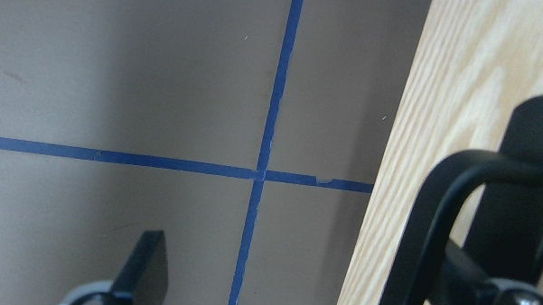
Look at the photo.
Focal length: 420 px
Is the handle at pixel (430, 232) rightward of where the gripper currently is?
yes
